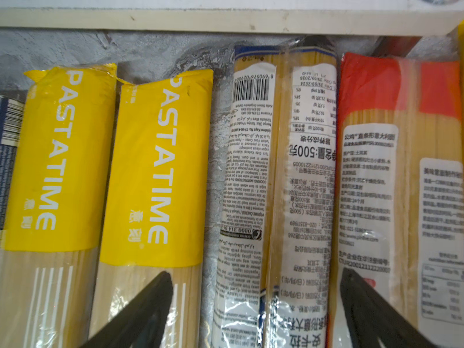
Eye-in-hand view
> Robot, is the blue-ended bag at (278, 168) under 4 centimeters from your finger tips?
No.
